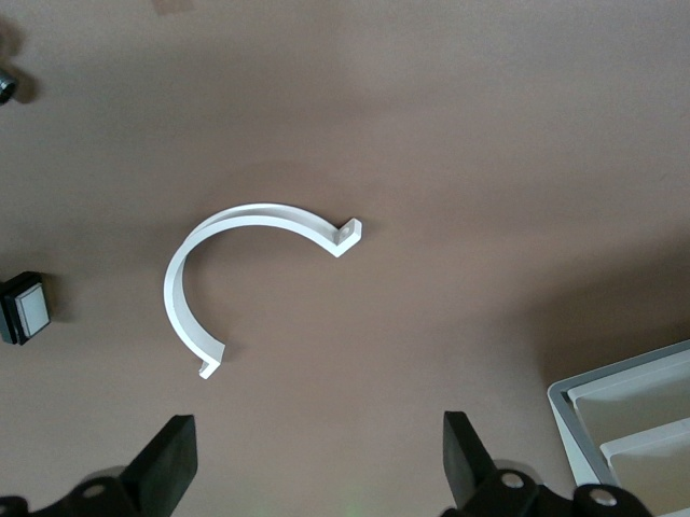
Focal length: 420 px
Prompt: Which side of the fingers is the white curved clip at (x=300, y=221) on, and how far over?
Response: Left: 1.0 inches

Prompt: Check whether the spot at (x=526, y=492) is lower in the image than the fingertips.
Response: Yes

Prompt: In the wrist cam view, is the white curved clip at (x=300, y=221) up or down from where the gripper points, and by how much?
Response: Up: 3.2 inches

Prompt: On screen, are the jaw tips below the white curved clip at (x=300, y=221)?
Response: Yes

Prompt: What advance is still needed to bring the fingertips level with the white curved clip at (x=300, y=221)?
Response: 5.8 inches

